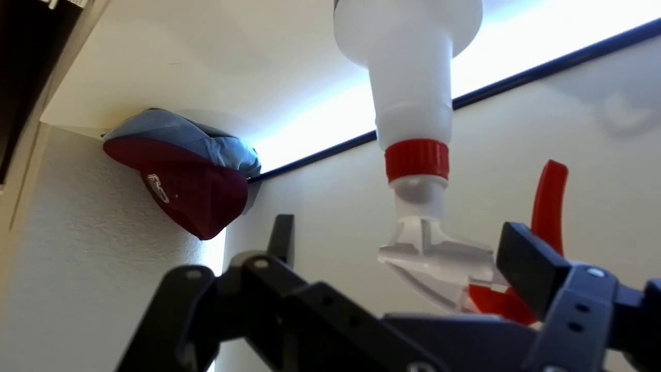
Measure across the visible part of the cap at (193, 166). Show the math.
Real span ≈ 25.3 cm
Opposite edges: (141, 113), (240, 213)
Apparent span = √((240 − 141)² + (213 − 113)²) = 141 px
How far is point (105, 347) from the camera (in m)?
0.669
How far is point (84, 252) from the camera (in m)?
0.676
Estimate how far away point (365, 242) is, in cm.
56.3
